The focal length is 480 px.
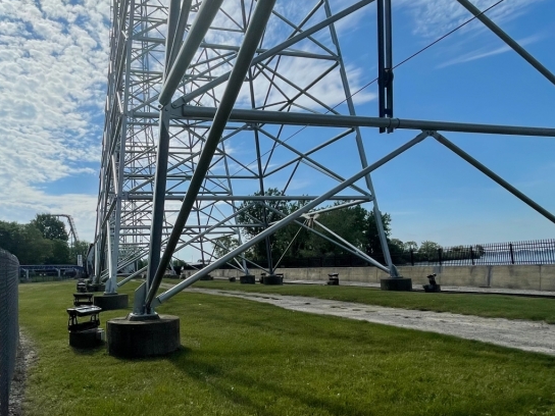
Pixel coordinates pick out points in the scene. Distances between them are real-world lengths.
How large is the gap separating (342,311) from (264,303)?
308cm

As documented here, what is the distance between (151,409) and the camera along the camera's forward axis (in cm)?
457

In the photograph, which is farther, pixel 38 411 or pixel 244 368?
pixel 244 368

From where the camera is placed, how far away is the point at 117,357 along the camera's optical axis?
7.03 metres

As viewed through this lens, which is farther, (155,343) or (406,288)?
(406,288)

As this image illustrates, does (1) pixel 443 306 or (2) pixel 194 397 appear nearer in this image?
(2) pixel 194 397

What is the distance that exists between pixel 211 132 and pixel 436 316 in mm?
7724

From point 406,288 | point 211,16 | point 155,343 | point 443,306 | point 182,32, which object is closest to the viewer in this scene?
point 211,16

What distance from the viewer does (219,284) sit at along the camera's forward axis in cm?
2550

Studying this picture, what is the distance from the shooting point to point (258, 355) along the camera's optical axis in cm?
689

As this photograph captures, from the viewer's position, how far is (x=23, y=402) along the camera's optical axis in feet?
17.4

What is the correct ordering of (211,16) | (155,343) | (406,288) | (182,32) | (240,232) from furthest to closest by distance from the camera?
(240,232), (406,288), (155,343), (182,32), (211,16)

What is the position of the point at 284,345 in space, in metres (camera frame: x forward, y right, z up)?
(7.53, 0.05, -2.15)

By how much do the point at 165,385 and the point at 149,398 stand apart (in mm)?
447

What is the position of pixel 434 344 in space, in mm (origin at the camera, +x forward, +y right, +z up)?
(7351, 2182, -1986)

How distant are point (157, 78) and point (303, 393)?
58.8 feet

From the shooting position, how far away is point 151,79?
20.4 metres

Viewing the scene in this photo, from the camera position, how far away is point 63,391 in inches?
215

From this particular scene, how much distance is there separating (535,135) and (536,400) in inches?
178

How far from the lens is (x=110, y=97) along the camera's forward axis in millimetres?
22437

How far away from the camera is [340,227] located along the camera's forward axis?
50.4 m

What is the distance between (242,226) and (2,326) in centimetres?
1109

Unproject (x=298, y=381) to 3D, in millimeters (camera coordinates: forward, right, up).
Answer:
(5500, 197, -1984)
